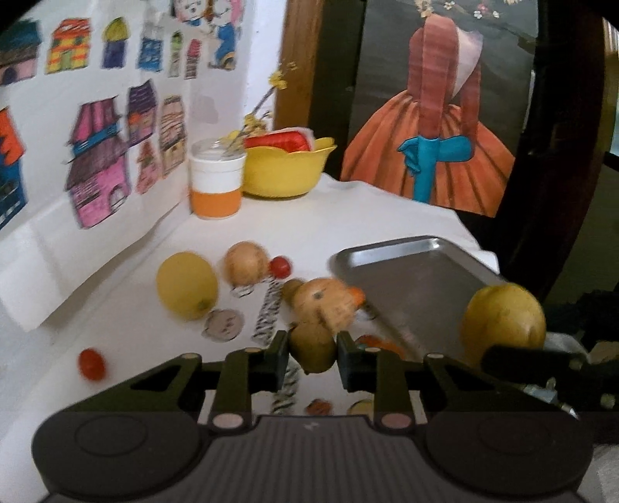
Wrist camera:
> Say how far the surface at column 537, row 153 is from the surface at column 113, row 149. (in centimetres)
About 115.5 centimetres.
> How much distance separates the camera from the surface at column 537, row 153 (centimetres)?
About 72.2 centimetres.
> how far away is the surface at column 327, row 192 from the surface at column 215, row 355
(in centimetres)
About 42.4 centimetres.
> What's the z-distance of the surface at column 303, row 413 from the camera (centimetres)?
About 17.9 centimetres.
> The surface at column 171, row 284 and the surface at column 430, row 58: which is further from the camera?
The surface at column 430, row 58.
